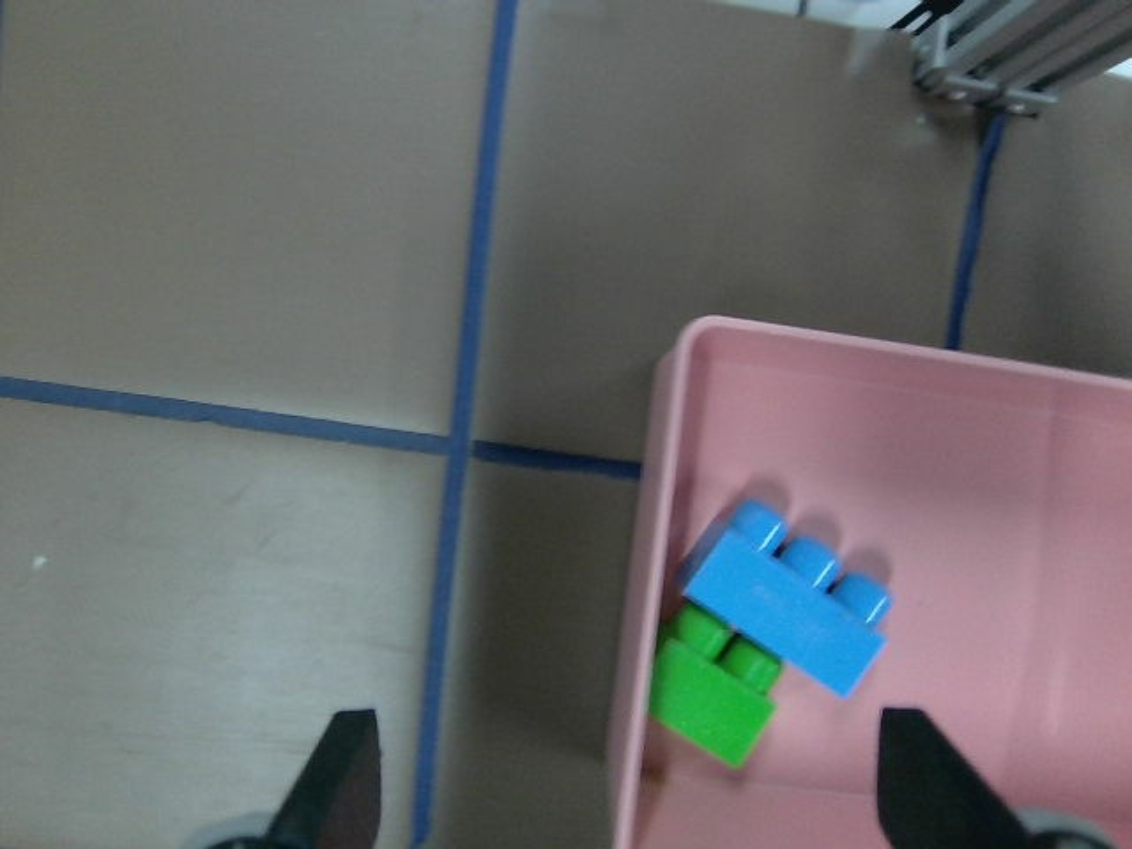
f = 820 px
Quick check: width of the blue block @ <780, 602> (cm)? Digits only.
5.6
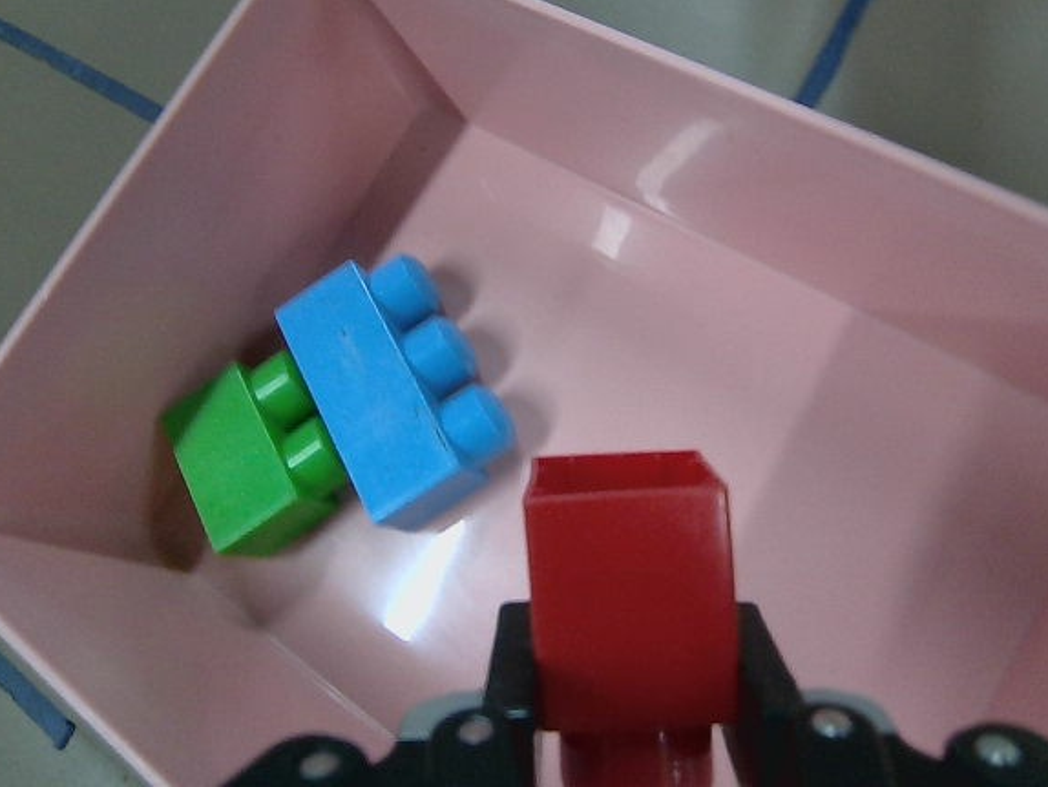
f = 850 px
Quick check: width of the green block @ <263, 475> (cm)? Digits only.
5.7
